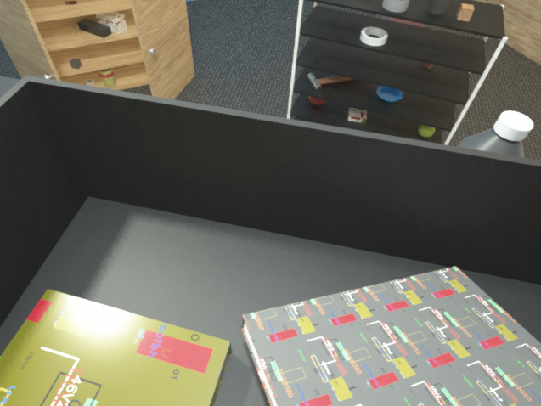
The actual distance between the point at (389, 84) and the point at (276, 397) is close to 1447 mm.
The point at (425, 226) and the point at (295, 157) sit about 157 mm from each other.
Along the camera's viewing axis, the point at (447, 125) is 1536 mm out.
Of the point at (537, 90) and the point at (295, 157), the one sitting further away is the point at (537, 90).
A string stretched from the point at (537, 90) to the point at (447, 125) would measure 1159 mm.
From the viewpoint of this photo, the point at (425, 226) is 385 mm away.
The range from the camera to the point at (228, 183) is 394 mm.
